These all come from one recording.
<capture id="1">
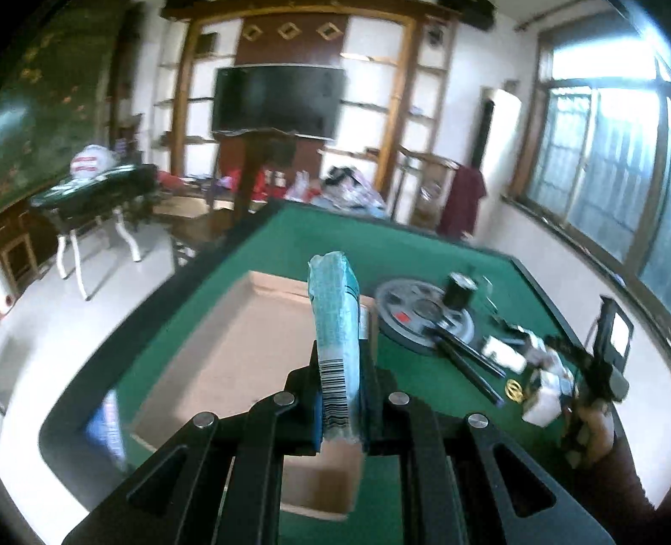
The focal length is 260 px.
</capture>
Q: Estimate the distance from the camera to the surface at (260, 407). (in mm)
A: around 70 mm
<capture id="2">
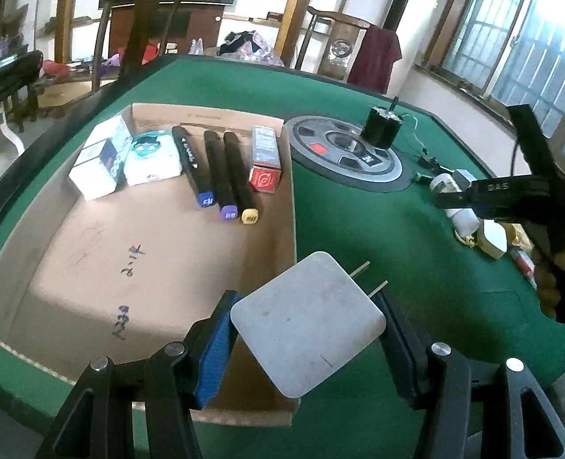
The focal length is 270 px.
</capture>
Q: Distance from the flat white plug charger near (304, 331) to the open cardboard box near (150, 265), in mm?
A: around 129 mm
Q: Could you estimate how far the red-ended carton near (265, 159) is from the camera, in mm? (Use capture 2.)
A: around 250 mm
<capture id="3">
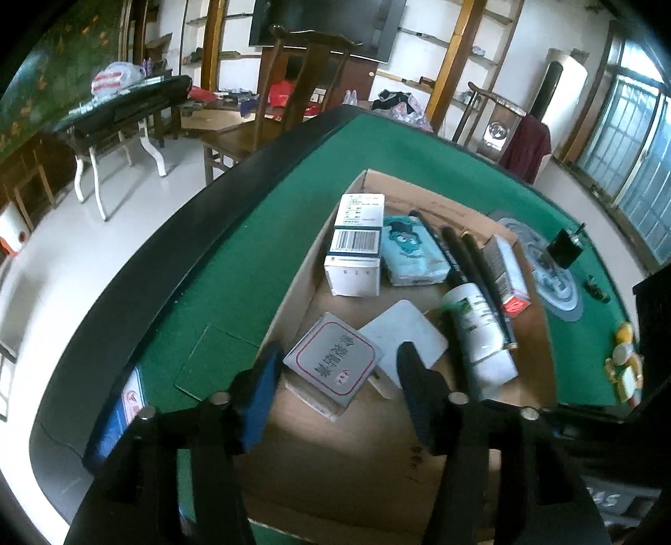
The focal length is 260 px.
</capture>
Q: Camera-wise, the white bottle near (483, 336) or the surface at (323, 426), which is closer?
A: the surface at (323, 426)
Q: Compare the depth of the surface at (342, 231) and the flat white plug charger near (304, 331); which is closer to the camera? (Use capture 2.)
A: the flat white plug charger near (304, 331)
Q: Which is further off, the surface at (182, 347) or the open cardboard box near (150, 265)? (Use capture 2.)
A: the open cardboard box near (150, 265)
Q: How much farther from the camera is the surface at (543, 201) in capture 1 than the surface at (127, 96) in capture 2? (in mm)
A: 1162 mm
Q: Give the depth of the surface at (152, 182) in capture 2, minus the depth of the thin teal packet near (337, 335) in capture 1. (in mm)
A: 140 mm
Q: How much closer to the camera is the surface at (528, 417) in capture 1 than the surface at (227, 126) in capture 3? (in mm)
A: 1447 mm
